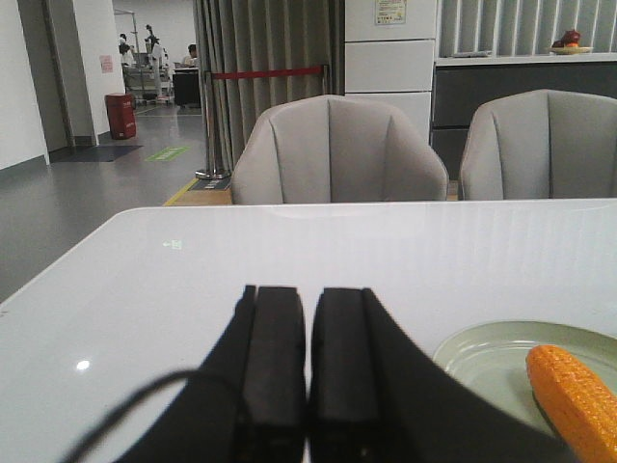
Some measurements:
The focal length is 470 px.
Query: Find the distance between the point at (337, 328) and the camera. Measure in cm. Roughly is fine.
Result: 10 centimetres from the camera.
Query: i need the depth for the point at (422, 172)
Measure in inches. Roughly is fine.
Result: I'd estimate 42 inches.
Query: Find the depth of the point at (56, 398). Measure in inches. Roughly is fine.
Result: Looks like 16 inches.
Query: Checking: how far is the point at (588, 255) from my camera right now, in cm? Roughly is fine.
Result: I'd say 64 centimetres.
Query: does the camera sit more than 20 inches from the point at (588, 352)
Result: Nope.
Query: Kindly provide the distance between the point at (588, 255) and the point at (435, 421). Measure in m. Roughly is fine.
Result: Roughly 0.68 metres in a straight line.
